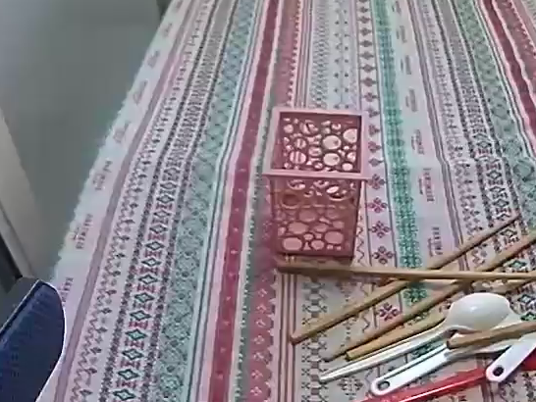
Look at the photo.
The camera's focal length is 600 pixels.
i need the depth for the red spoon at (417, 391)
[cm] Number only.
40.0
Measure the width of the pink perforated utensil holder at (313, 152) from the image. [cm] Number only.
7.1
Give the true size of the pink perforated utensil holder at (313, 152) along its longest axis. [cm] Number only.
12.1
